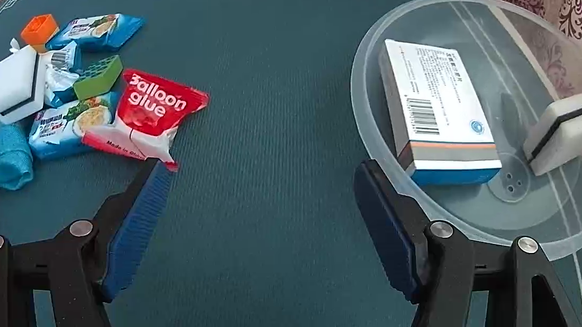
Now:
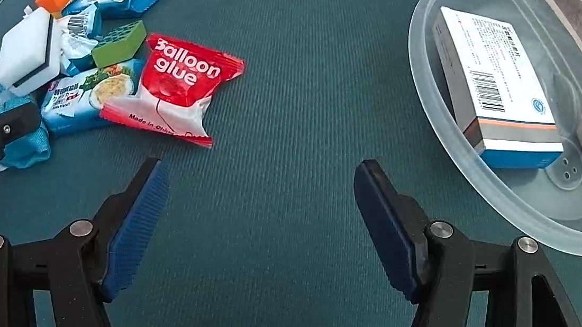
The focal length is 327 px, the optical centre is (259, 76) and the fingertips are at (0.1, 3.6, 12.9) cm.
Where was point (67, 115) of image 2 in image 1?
[53, 143]
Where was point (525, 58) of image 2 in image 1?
[468, 82]
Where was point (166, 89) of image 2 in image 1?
[139, 120]
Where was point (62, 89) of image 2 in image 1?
[47, 119]
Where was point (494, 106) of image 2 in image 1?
[429, 129]
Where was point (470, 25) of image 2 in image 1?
[412, 55]
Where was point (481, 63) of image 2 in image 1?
[419, 90]
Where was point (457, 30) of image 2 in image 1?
[398, 60]
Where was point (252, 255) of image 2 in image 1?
[223, 267]
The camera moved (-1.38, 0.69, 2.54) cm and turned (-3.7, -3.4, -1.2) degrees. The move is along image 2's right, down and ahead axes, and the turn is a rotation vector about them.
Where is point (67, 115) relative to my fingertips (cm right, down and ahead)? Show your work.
In image 1: (53, 143)
Lens distortion: too large to triangulate
Depth by eye ~ 19.5 cm
Right of the camera ~ -13.2 cm
Down from the camera ~ 2.7 cm
Offset = (right, down, depth) - fingertips = (-13.2, 2.7, 19.5) - (0.1, 3.6, 12.9) = (-13.3, -0.9, 6.6) cm
If I closed now, would that point be between the fingertips? no
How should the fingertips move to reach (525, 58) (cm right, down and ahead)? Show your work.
In image 1: (468, 82)
Lens distortion: too large to triangulate
Depth by eye ~ 15.5 cm
Right of the camera ~ 16.8 cm
Down from the camera ~ -1.1 cm
Offset = (right, down, depth) - fingertips = (16.8, -1.1, 15.5) - (0.1, 3.6, 12.9) = (16.7, -4.7, 2.6) cm
If I closed now, would that point be between the fingertips? no
